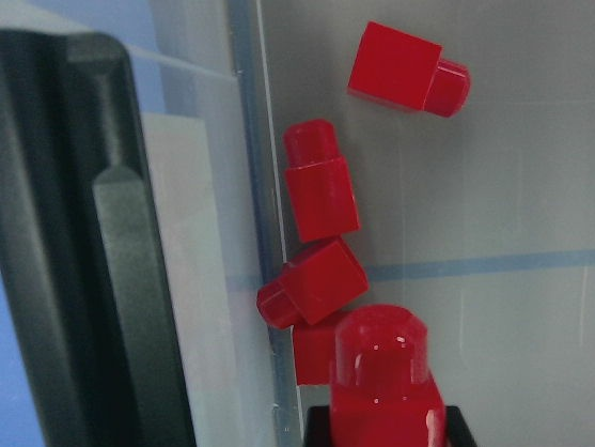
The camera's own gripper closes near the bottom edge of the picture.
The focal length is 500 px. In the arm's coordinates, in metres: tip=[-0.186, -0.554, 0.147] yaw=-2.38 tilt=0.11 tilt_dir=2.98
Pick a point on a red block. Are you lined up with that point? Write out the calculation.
Red block: pixel (379, 417)
Where the gripper would land: (383, 436)
Offset right in the image ≈ -0.003 m
Offset up in the image ≈ 0.018 m
Image right, in the arm's axes = (cos(yaw), sin(yaw)) = (cos(-2.38), sin(-2.38)) = (-0.724, -0.690)
Image up, in the arm's axes = (-sin(yaw), cos(yaw)) = (0.690, -0.724)
Move = offset right × image right + offset up × image up = -0.003 × (-0.724, -0.690) + 0.018 × (0.690, -0.724) = (0.015, -0.011) m
New position = tip + move = (-0.186, -0.554) + (0.015, -0.011) = (-0.171, -0.565) m
Length of the move = √(0.015² + (-0.011)²) = 0.019 m
Lined up (within 0.02 m)? 0.019 < 0.02, so yes
